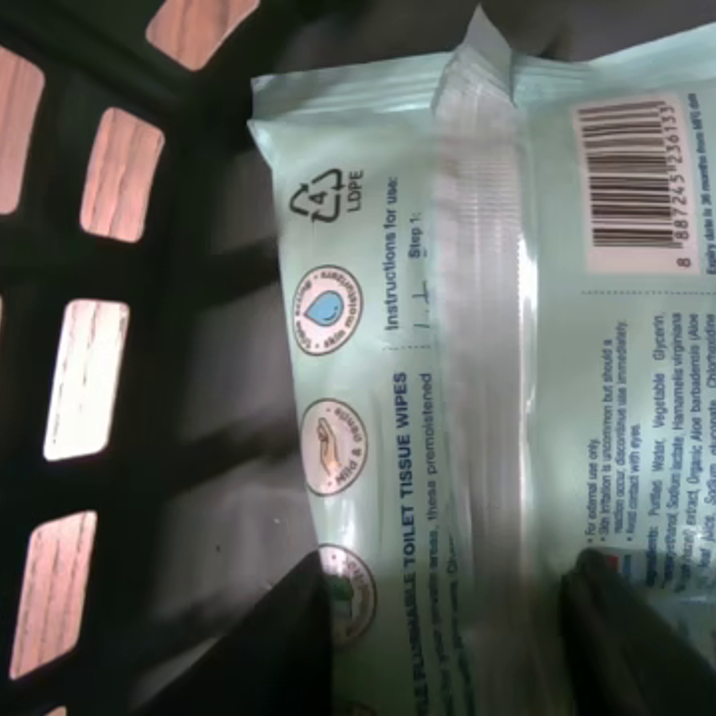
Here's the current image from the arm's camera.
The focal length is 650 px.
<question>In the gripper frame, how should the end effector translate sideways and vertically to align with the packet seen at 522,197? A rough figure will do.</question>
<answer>right by 1 centimeter and up by 5 centimeters</answer>
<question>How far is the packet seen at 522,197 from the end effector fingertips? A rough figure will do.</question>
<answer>6 centimeters</answer>
